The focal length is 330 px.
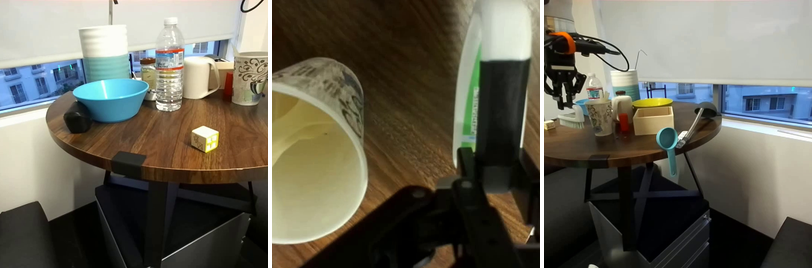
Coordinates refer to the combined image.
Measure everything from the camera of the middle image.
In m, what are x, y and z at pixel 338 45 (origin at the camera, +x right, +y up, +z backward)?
(-0.051, 0.067, -0.256)

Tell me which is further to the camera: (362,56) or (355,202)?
(362,56)

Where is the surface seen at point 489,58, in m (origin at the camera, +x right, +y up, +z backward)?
(0.032, 0.029, -0.125)

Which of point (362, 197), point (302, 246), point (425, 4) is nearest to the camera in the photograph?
point (362, 197)

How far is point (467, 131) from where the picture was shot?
188 millimetres

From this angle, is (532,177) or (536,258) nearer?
(536,258)

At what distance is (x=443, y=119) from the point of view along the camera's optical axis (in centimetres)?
28.5

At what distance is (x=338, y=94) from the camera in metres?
0.186

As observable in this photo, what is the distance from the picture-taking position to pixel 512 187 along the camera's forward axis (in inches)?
6.18

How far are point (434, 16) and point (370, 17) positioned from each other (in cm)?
4.8

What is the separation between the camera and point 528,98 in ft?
0.922

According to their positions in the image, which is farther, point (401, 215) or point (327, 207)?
point (327, 207)

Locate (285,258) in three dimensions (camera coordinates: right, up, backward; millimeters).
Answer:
(-119, -123, -345)

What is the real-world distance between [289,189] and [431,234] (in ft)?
0.383

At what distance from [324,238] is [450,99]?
18.5 centimetres

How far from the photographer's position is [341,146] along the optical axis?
0.227 metres

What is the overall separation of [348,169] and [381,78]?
10.1 cm

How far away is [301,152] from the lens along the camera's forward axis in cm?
22.9

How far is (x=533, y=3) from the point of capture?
24.3 cm

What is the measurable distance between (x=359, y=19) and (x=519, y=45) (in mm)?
156

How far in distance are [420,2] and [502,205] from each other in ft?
0.667

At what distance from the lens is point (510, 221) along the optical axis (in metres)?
0.332

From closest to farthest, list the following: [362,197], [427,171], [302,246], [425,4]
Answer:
1. [362,197]
2. [425,4]
3. [427,171]
4. [302,246]
